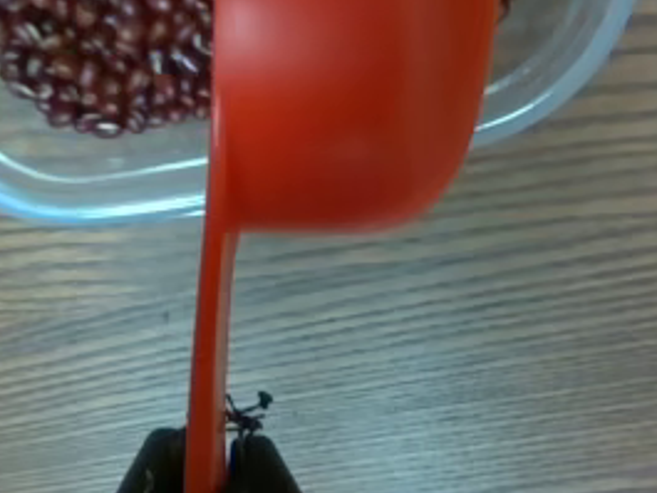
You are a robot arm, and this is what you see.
Prompt: What distance separates the surface at (497, 380) from the camera?
Response: Roughly 10.9in.

Prompt: Looking at this photo, what's the depth of the surface at (440, 429)?
Response: About 11.2in from the camera.

Prompt: Measure how far the surface at (440, 429) and the surface at (407, 241) are from each other.
Response: ~2.7in

